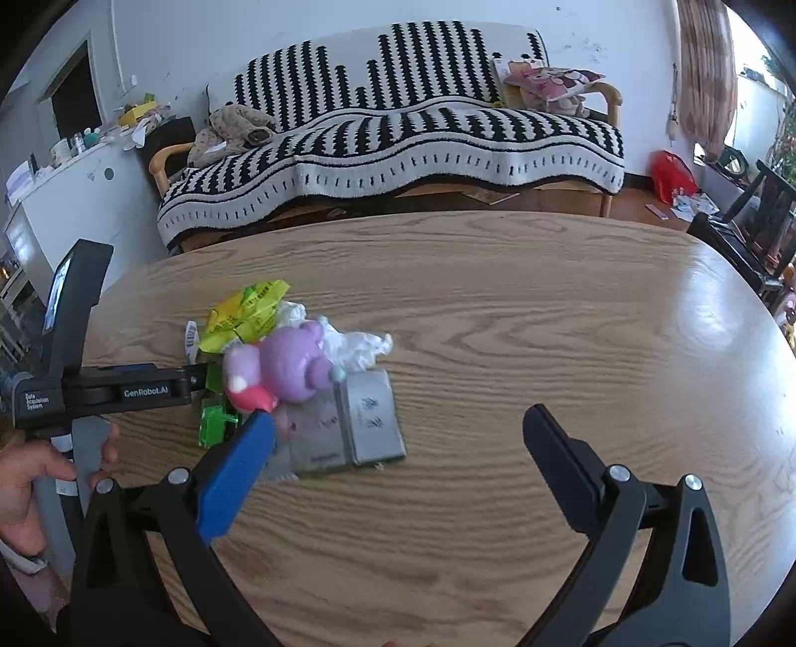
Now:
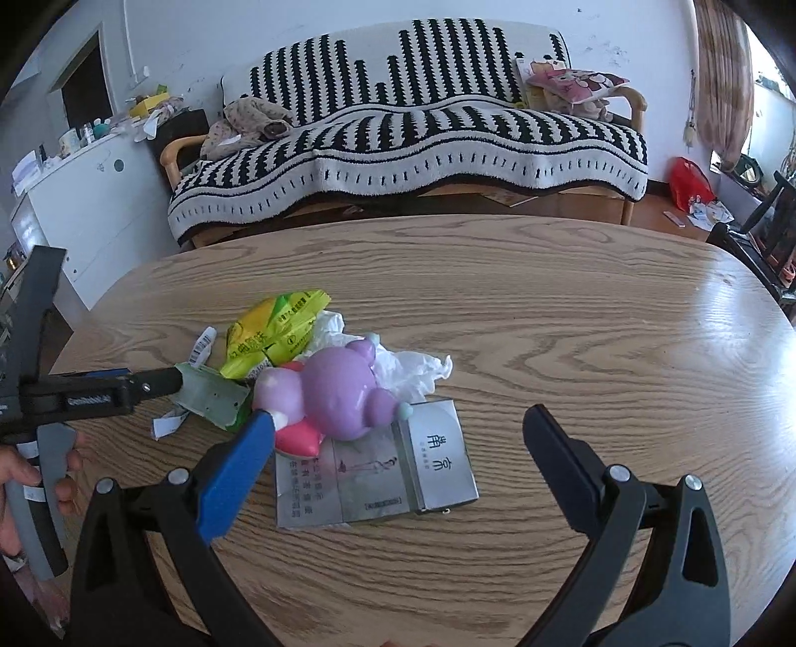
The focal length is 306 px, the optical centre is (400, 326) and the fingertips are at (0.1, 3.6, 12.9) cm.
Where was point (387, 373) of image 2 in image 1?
[334, 349]
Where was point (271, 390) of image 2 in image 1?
[235, 359]
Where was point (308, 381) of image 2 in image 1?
[264, 352]
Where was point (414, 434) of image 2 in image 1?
[351, 397]
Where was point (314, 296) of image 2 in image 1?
[275, 284]
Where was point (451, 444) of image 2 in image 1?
[382, 406]
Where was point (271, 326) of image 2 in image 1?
[240, 310]
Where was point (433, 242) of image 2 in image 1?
[390, 239]
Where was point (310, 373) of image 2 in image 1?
[265, 345]
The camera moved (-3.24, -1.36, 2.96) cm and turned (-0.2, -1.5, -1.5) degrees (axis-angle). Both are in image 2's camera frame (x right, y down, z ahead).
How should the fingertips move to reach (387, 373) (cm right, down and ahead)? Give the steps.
In image 1: (334, 349)
Lens distortion: small
Without the rotation = (334, 349) rotated by (0.2, 1.5, 1.5) degrees = (342, 346)
Disparity in x = 342 - 387 = -45 px
Pixels from centre = 342 - 400 = -58 px
Depth = (focal length * move right - pixels from centre * move ahead) / disparity = (306 * (-3.24) - (-58) * 2.96) / (-45) = (-991.44 - (-171.68)) / (-45) = -819.76 / (-45) = 18.2 cm
Right of the camera = (x - centre x) * depth / focal length = (387 - 400) * 18.2 / 306 = -0.8 cm
Down from the camera = (y - centre y) * depth / focal length = (373 - 326) * 18.2 / 306 = 2.8 cm
From the fingertips = (right, down, depth) - fingertips = (-0.8, 2.8, 18.2) - (0.1, 3.6, 12.9) = (-0.9, -0.8, 5.3) cm
Would the fingertips close on that exact spot? no
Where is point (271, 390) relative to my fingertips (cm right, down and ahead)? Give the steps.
In image 1: (235, 359)
Lens distortion: significant, but it mostly cancels in the depth
Without the rotation = (235, 359) rotated by (0.2, 1.5, 1.5) degrees = (244, 353)
Disparity in y = 353 - 390 = -37 px
Pixels from centre = 353 - 326 = 27 px
Depth = (focal length * move down - pixels from centre * move ahead) / disparity = (306 * (-1.36) - 27 * 2.96) / (-37) = (-416.16 - 79.92) / (-37) = -496.08 / (-37) = 13.4 cm
Right of the camera ~ -6.1 cm
Down from the camera ~ 3.0 cm
From the fingertips = (right, down, depth) - fingertips = (-6.1, 3.0, 13.4) - (0.1, 3.6, 12.9) = (-6.2, -0.6, 0.5) cm
Would the fingertips close on that exact spot? no
